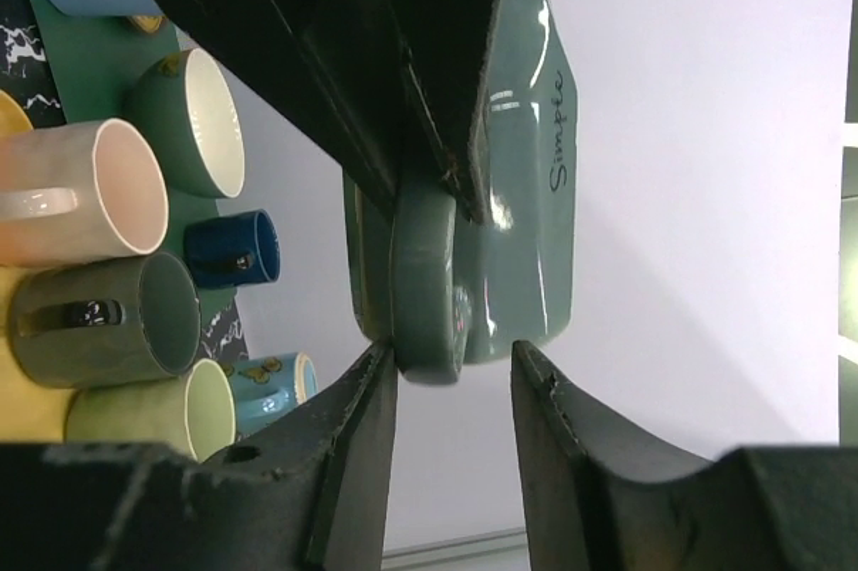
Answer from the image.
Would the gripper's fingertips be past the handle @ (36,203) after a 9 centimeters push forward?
no
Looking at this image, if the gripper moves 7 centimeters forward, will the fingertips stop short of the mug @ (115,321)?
yes
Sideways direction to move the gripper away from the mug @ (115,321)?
right
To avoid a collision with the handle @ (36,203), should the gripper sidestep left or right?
right
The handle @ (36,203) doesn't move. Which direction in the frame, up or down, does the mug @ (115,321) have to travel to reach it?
up
